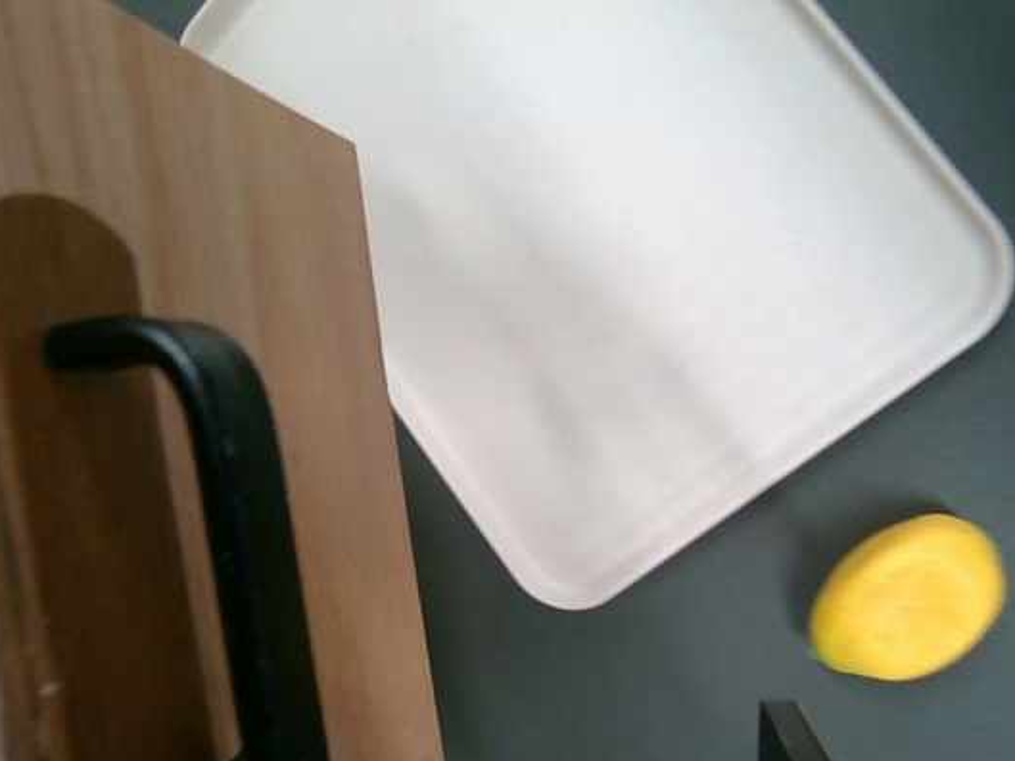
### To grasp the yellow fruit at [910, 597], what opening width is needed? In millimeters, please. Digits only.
60

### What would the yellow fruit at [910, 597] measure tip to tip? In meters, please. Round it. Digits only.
0.08

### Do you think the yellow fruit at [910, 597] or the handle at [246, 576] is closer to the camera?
handle

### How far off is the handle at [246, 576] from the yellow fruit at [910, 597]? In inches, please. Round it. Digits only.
11

